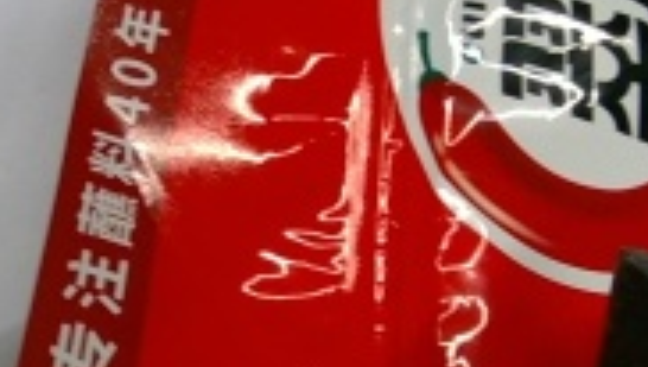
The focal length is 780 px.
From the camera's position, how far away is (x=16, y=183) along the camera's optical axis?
11.9 cm

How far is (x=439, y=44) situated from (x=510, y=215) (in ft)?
0.10

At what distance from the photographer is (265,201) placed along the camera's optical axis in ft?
0.35

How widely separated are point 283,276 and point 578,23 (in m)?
0.07

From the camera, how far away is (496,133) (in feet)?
0.40

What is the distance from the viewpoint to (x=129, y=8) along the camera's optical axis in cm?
11.1

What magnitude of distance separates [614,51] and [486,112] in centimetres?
2.4

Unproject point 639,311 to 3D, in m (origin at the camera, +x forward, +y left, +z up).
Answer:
(0.088, -0.033, -0.014)

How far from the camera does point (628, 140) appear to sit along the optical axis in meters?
0.13

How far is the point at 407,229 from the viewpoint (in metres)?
0.11

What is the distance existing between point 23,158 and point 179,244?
4.0 centimetres

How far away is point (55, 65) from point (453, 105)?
2.61 inches

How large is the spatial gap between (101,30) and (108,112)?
0.044 feet

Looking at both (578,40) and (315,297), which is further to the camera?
(578,40)

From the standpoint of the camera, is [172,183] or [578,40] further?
[578,40]

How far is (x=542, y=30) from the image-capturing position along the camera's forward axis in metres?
0.13

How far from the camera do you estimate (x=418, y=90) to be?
12.3 centimetres

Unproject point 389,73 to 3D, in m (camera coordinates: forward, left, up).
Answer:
(0.123, -0.009, 0.017)

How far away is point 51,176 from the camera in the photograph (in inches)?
4.72

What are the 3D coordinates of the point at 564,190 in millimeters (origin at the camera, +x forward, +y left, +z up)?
(121, -35, -1)
